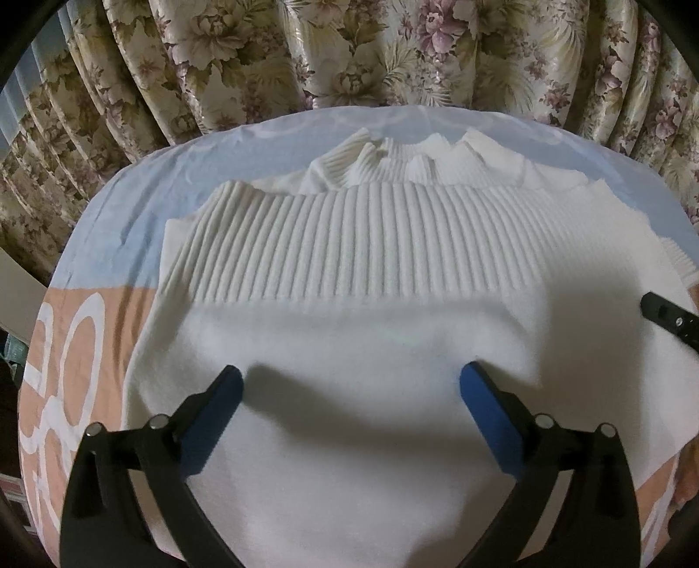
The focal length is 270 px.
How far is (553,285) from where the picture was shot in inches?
4.71

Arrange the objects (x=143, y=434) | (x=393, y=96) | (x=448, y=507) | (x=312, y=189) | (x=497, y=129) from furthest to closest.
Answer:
(x=393, y=96) → (x=497, y=129) → (x=312, y=189) → (x=448, y=507) → (x=143, y=434)

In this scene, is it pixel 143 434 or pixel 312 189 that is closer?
pixel 143 434

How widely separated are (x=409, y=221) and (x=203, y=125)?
485 millimetres

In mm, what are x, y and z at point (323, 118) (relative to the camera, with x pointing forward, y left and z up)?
(259, 29, 189)

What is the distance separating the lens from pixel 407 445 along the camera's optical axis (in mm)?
95

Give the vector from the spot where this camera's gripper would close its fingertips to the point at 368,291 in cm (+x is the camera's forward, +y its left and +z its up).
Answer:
(0.2, -1.0, 3.2)

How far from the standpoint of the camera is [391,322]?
0.12m

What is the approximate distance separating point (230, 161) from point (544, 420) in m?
0.31

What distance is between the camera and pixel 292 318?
13.0 cm

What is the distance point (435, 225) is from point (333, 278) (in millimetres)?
67

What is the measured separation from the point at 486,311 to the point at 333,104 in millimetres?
478

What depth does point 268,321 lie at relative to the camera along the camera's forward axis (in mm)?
129

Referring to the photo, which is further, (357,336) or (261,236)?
(261,236)

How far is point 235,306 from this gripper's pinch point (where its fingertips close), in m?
0.07

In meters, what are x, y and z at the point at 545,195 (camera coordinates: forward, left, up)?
(0.165, -0.157, 0.074)

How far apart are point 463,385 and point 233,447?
10.6cm

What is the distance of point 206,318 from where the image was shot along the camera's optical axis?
13.0 cm

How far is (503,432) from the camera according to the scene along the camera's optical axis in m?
0.07

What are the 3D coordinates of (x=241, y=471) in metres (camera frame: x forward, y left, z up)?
(0.094, 0.049, -0.084)

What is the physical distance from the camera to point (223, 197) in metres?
0.16

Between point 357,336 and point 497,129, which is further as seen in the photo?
point 497,129

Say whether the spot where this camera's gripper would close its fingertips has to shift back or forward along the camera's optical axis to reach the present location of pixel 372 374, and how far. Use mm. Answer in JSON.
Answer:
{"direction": "back", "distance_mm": 19}

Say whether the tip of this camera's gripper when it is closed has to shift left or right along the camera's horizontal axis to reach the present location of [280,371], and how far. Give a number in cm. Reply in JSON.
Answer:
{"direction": "left", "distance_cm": 3.1}

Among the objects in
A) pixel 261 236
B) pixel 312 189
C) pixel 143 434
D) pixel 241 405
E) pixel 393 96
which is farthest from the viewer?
pixel 393 96

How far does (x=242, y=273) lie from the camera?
142 millimetres

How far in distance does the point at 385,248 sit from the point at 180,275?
0.399 feet
